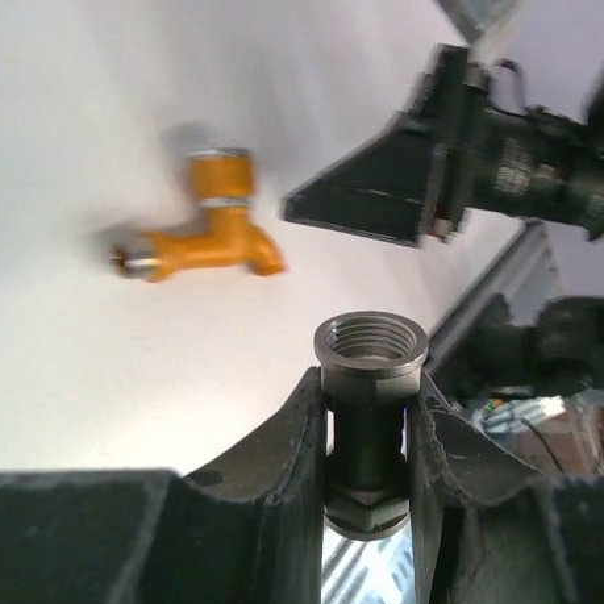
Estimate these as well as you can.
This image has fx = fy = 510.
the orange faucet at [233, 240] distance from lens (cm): 30
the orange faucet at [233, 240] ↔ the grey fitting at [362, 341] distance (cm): 20
